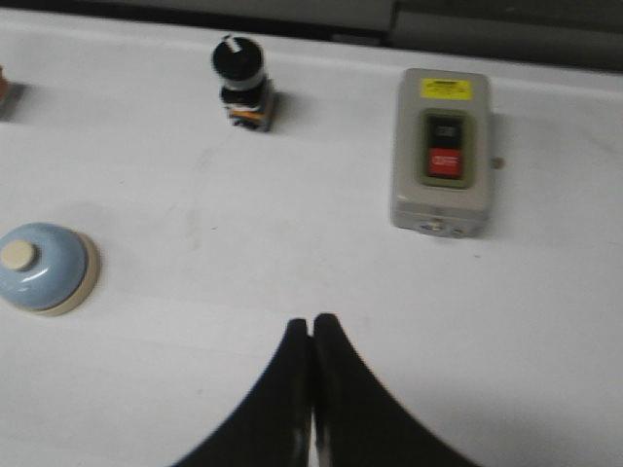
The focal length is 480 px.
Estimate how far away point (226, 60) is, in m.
0.312
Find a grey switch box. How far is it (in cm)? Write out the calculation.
Pixel: (442, 158)
Endpoints: (439, 236), (448, 71)
Size in the image = √((448 − 439)² + (236 − 71)²) = 165 px
Actual size ≈ 10.9 cm
Distance = focal length × actual size / size in the image = 480 × 10.9 / 165 = 31.7 cm
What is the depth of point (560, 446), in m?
0.288
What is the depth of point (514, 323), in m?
0.313
